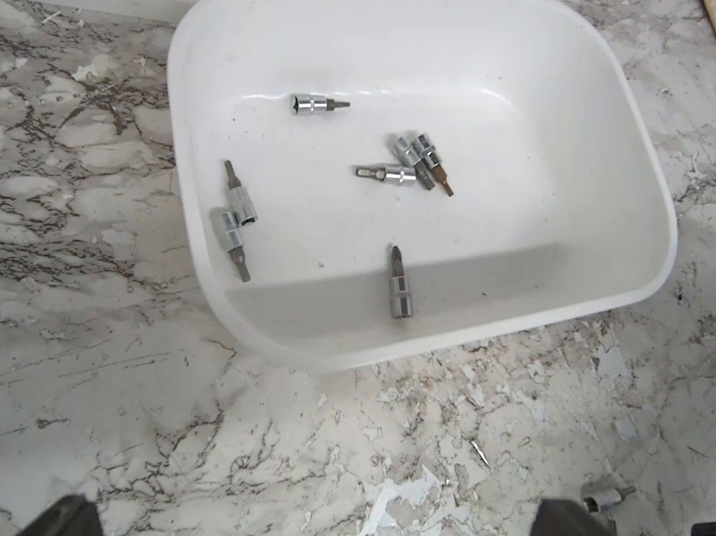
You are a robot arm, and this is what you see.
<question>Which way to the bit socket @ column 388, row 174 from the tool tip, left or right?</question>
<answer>right</answer>
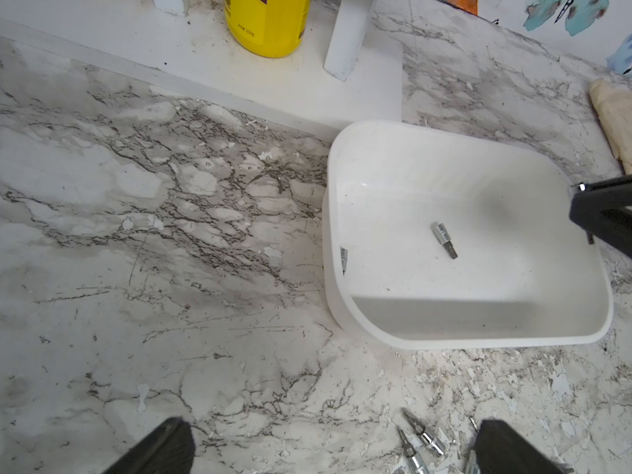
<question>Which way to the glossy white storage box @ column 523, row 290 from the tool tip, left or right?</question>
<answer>right</answer>
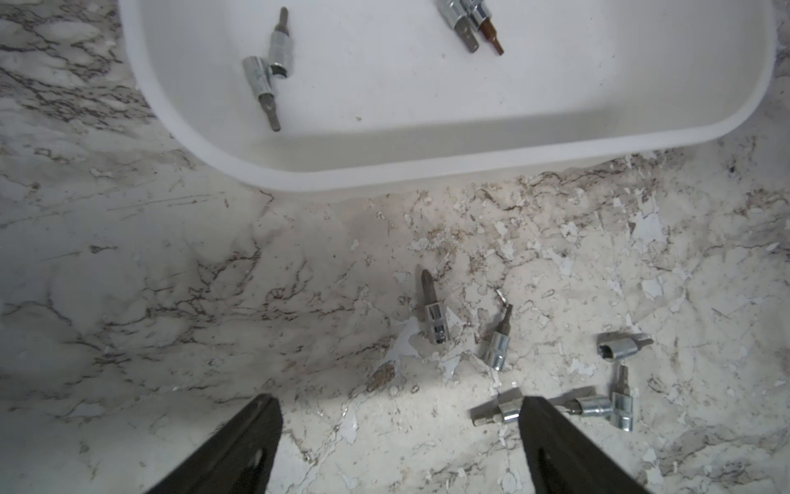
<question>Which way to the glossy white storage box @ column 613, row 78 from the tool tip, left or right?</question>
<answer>right</answer>
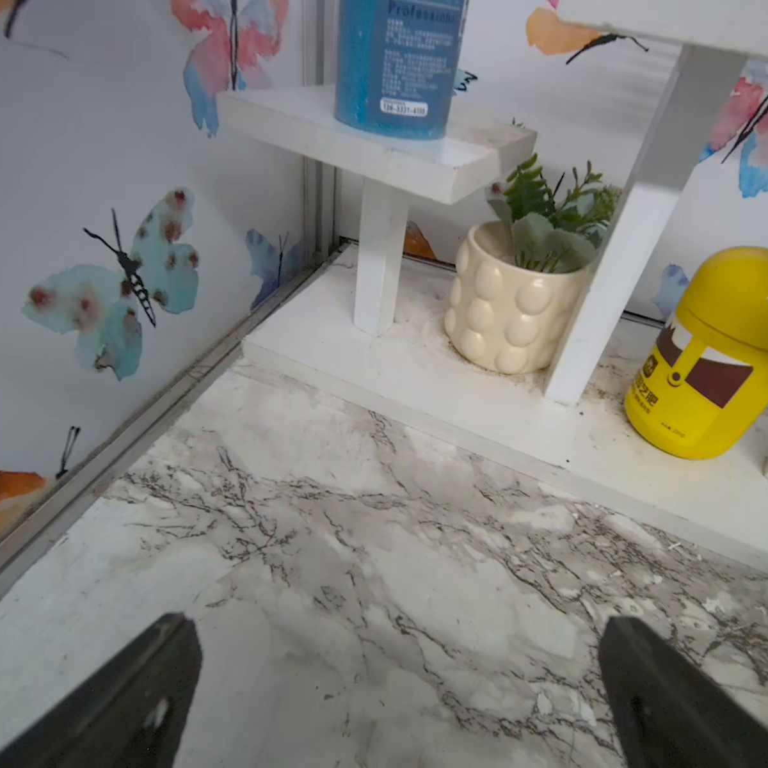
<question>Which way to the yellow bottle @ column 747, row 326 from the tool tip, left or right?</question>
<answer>right</answer>
